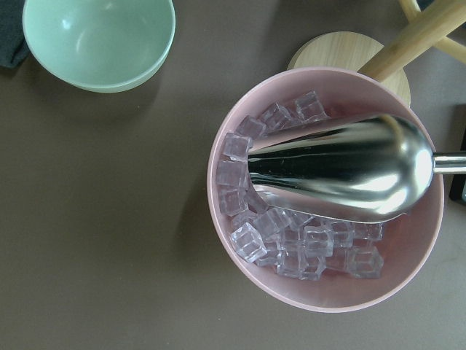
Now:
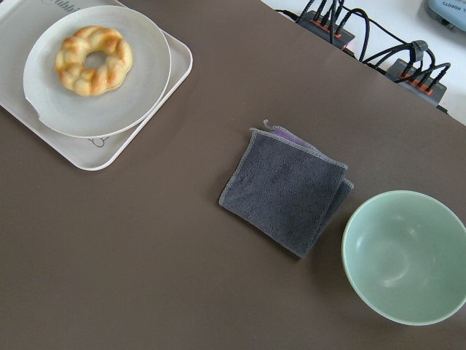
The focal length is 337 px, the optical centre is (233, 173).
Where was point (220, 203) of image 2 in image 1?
out of view
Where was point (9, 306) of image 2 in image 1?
out of view
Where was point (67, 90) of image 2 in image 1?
out of view
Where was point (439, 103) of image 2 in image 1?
out of view
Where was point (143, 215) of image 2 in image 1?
out of view
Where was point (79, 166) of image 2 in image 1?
out of view
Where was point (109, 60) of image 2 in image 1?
out of view
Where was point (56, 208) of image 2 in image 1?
out of view
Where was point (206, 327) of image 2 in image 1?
out of view
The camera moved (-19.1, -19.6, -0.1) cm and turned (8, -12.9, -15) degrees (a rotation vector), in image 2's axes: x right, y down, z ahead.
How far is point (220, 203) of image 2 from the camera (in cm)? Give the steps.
Same point in image 1: out of view, so can't triangulate
Depth ≈ 41.5 cm
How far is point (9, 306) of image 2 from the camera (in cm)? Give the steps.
Same point in image 1: out of view, so can't triangulate
Depth ≈ 39.5 cm
